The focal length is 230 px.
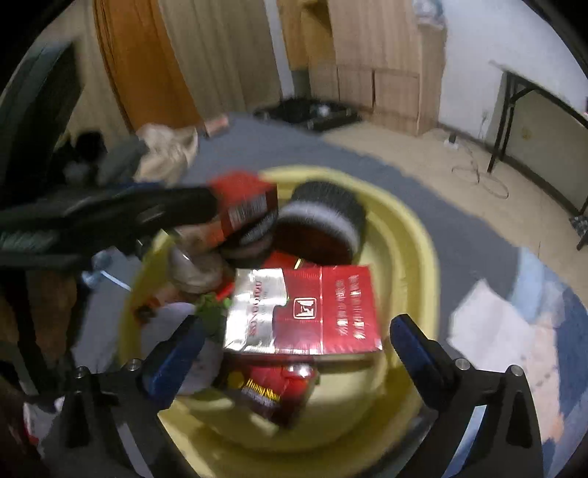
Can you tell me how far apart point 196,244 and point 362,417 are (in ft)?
0.570

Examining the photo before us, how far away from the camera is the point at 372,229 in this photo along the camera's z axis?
212mm

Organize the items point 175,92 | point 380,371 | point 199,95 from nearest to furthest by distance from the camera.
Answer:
1. point 380,371
2. point 175,92
3. point 199,95

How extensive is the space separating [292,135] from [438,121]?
188.4 cm

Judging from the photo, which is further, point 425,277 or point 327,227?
point 327,227

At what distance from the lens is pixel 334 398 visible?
0.442 feet

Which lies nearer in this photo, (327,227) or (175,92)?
(327,227)

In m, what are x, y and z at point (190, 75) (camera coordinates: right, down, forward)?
(-0.790, -1.357, 1.194)

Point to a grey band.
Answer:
(323, 213)

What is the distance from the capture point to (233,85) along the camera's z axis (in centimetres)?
148.4

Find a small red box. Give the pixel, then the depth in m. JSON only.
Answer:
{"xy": [242, 205], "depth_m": 0.180}

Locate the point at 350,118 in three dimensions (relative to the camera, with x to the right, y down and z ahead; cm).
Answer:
(44.5, -107.3, 153.4)

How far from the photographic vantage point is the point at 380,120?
150.5cm

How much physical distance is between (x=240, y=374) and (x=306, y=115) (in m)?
1.743

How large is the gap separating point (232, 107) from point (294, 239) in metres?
1.972

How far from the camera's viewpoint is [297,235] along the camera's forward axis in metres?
0.190

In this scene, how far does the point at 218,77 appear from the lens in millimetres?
1350

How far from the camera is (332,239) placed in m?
0.180

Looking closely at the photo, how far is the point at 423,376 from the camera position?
74mm

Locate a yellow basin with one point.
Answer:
(411, 235)
